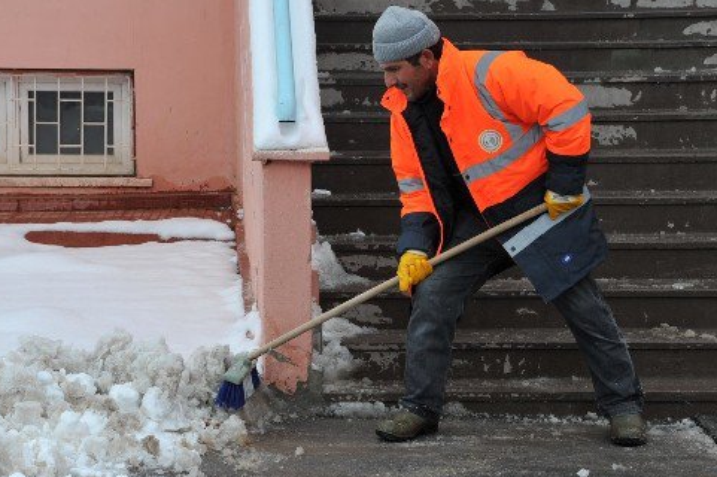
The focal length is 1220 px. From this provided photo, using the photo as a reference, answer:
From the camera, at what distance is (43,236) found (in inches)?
283

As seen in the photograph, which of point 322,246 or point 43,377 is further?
point 322,246

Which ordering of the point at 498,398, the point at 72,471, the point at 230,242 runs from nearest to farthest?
the point at 72,471, the point at 498,398, the point at 230,242

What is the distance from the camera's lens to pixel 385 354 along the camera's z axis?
17.2ft

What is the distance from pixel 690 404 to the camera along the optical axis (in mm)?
5094

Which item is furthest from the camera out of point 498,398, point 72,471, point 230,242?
point 230,242

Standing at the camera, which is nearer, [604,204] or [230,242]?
[604,204]

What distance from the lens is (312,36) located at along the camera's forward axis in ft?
17.4

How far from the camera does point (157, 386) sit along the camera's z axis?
15.1 ft

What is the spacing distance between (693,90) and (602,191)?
95 cm

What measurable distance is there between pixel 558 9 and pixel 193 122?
2349 mm

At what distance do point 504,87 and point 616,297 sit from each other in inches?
58.6

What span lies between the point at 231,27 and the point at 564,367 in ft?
11.3

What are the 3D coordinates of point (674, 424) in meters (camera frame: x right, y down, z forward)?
(1.28, 0.75, 5.03)

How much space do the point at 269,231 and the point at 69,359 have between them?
3.05 feet

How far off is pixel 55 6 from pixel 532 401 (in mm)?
4134

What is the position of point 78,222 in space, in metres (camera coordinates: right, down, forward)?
(-1.72, -0.10, 7.46)

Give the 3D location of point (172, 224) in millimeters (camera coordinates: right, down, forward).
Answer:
(-1138, -86, 7428)

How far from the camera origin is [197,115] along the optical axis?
768 centimetres

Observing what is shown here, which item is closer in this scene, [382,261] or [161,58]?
[382,261]

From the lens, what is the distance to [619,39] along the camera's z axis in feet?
23.0

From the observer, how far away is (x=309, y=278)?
16.1ft

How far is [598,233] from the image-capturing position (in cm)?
465
